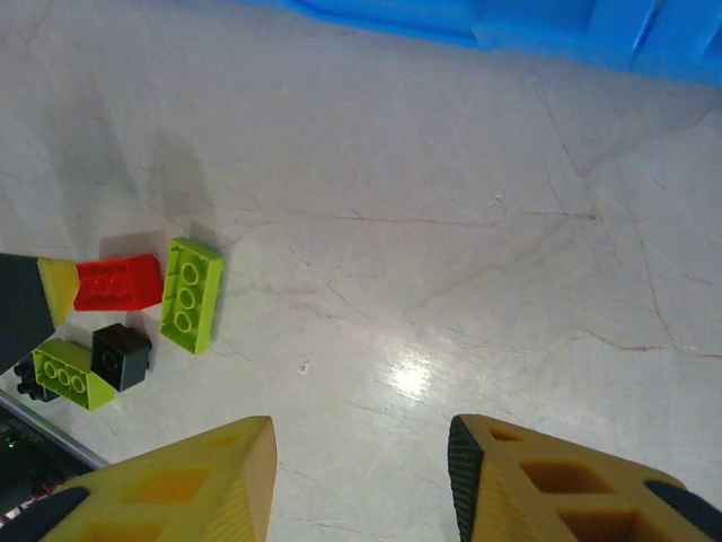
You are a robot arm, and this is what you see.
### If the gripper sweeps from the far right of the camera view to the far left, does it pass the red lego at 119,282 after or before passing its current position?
after

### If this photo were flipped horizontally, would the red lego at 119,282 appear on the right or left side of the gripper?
right

